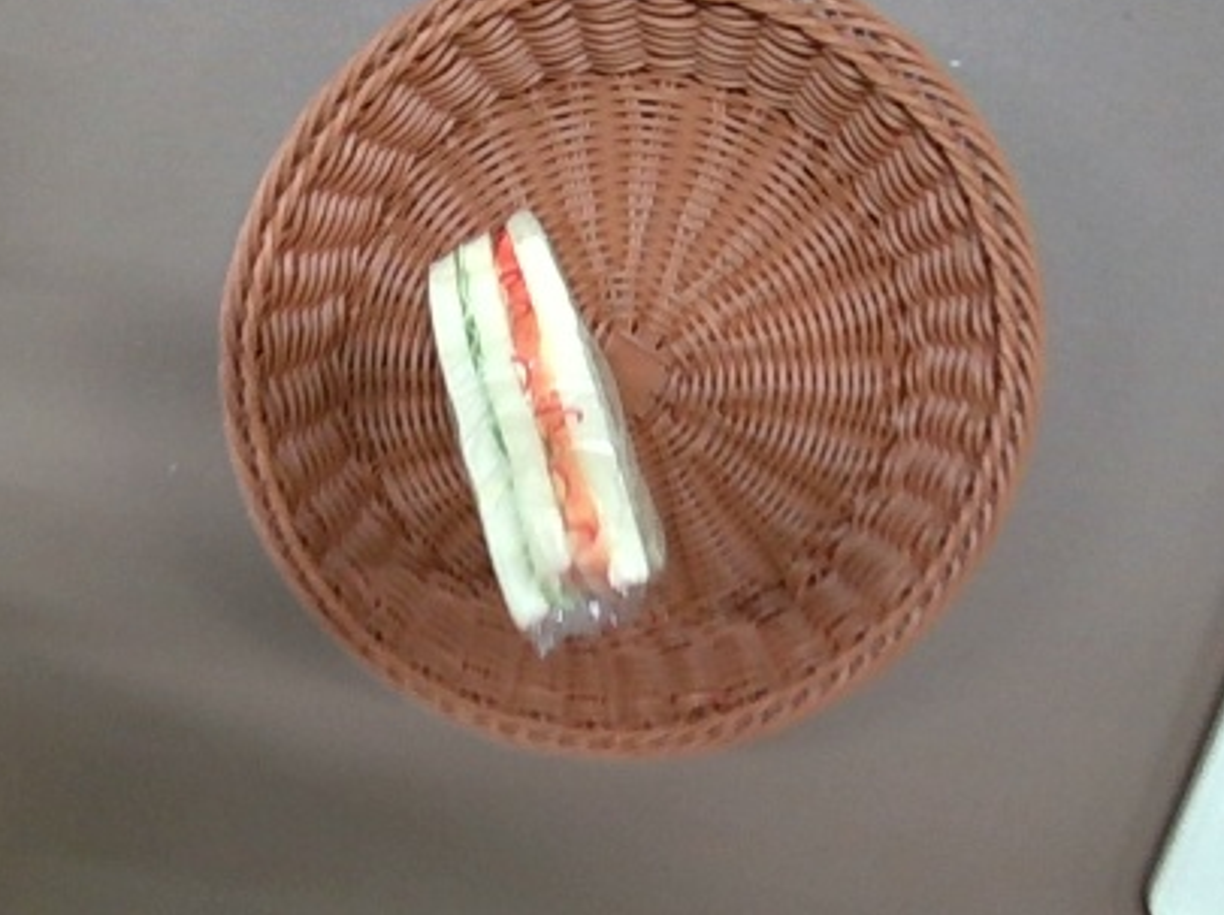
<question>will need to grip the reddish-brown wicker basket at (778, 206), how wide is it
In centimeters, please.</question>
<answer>Approximately 28.9 centimeters.</answer>
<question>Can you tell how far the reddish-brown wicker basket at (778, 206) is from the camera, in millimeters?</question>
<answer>Approximately 432 millimeters.</answer>
